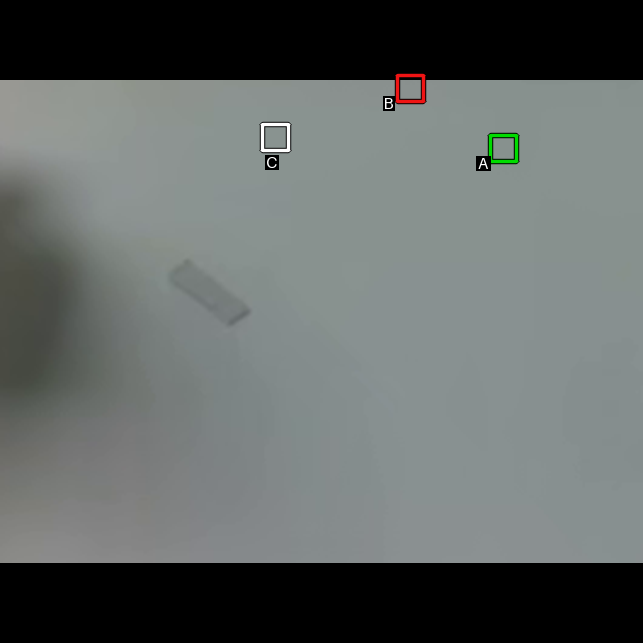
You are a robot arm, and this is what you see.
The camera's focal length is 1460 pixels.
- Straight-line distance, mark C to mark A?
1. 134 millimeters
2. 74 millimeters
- 2.
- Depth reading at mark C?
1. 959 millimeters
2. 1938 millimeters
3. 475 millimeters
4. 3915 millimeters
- 3.
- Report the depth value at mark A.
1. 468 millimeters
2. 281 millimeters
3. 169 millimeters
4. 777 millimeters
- 1.
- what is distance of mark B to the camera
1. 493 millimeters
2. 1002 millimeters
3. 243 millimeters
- 1.
